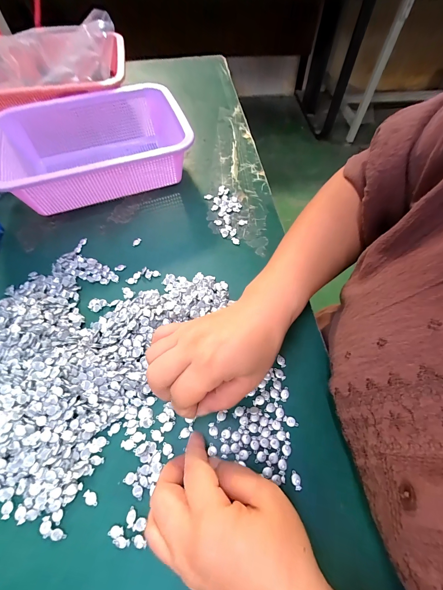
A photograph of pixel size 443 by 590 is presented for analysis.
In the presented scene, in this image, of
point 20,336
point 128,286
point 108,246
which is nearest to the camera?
point 20,336

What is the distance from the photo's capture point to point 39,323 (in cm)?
28.6

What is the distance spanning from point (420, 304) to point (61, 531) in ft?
1.055

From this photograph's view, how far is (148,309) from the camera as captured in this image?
294mm

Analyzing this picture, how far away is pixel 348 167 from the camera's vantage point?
276mm

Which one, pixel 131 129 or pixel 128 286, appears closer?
pixel 128 286

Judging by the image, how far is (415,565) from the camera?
0.460 feet

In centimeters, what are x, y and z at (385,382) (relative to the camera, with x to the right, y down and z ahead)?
(11.2, 6.0, 17.4)

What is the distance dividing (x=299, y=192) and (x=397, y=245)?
156.8cm

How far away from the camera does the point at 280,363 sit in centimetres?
27.3

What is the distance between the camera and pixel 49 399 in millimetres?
240

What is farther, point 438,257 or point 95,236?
point 95,236

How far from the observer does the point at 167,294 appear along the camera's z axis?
31.9 cm

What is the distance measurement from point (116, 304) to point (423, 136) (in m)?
0.331

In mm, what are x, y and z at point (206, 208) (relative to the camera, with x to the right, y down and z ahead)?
(-22, -129, 400)

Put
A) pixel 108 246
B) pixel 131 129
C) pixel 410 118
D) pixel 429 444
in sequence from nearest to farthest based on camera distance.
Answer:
pixel 429 444 → pixel 410 118 → pixel 108 246 → pixel 131 129

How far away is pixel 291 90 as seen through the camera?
6.993 feet

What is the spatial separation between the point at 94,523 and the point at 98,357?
0.140 m

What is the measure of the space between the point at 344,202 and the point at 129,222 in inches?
11.15

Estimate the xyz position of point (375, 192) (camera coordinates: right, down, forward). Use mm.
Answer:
(134, -89, 229)

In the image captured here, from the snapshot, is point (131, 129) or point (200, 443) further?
point (131, 129)

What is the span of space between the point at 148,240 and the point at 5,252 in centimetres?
18.8

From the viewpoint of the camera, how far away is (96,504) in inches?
8.55
